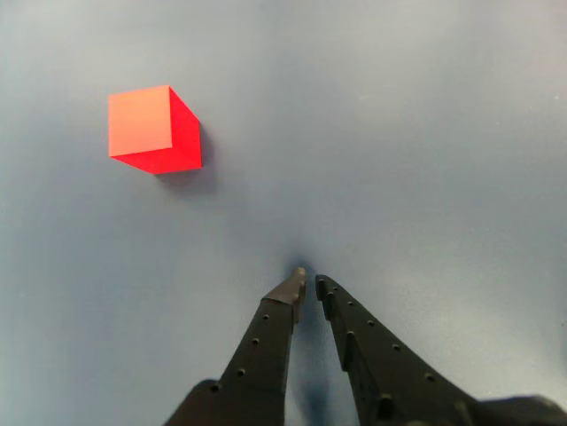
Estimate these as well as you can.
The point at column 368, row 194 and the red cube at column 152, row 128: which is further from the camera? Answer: point at column 368, row 194
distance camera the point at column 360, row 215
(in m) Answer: 0.136
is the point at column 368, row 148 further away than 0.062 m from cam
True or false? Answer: True
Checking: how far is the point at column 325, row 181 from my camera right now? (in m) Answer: 0.140
